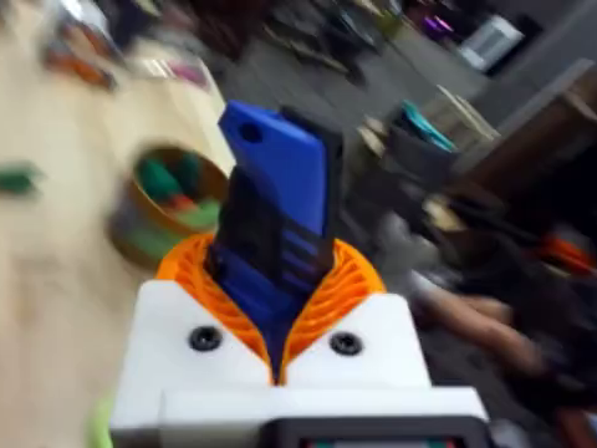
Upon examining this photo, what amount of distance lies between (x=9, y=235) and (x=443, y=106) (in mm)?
3218

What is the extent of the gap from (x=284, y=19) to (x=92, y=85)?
416.8 cm

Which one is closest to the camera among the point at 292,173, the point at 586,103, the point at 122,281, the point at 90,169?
the point at 292,173

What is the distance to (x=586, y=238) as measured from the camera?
120.92 inches

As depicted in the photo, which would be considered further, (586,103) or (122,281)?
(586,103)

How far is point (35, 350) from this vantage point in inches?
15.50

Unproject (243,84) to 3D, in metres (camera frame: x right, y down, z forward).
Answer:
(-0.395, -0.999, 3.210)

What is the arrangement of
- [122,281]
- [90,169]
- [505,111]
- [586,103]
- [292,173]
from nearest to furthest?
1. [292,173]
2. [122,281]
3. [90,169]
4. [586,103]
5. [505,111]

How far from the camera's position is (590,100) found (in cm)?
324.4

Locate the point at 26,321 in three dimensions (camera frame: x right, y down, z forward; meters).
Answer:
(-0.250, 0.090, 0.405)

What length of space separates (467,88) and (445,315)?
11.836 feet

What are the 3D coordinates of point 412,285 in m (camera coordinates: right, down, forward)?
(0.380, 0.207, 1.563)

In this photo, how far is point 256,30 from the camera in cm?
188.6

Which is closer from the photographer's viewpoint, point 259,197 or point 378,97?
point 259,197

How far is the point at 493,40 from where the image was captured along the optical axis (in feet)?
14.432

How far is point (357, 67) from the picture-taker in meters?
5.110

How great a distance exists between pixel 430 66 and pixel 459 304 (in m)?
3.858

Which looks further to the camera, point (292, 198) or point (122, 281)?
point (122, 281)

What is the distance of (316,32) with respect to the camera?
471.7cm

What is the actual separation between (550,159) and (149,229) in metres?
3.420

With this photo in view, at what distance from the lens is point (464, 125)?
122.26 inches

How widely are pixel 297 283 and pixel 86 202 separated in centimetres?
45.6

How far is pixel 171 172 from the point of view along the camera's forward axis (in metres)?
0.556
